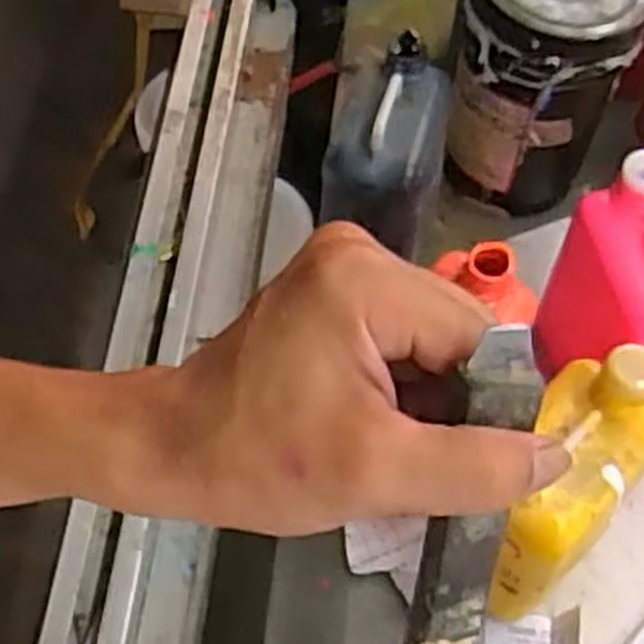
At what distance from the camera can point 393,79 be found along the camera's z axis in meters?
0.595

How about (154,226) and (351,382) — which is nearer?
(351,382)

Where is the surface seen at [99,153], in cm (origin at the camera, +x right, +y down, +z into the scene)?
(-38.0, -28.6, 167.2)

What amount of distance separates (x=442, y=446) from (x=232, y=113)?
1.899ft

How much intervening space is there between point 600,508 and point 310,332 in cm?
26.9

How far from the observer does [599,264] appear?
57.6cm

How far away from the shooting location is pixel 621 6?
0.605 meters

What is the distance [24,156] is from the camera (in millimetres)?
1755

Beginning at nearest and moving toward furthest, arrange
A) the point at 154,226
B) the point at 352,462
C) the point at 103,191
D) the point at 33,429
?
the point at 352,462
the point at 33,429
the point at 154,226
the point at 103,191

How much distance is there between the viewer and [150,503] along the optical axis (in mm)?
281

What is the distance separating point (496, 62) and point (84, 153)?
1212 millimetres

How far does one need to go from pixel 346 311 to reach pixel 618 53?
404 millimetres

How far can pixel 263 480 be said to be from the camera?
0.258 m

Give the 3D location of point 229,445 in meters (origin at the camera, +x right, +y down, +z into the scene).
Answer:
(-0.025, 0.033, 0.261)

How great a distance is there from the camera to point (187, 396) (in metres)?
0.276

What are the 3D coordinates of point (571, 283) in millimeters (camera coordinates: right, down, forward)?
(148, -22, 595)

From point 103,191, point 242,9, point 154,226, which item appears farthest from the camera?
point 103,191

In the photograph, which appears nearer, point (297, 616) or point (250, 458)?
point (250, 458)

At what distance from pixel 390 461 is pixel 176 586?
0.364 m

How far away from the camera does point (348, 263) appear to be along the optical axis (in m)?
0.264

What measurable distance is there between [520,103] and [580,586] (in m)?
0.301

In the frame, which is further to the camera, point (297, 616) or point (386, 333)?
point (297, 616)

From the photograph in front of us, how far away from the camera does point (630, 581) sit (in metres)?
0.587
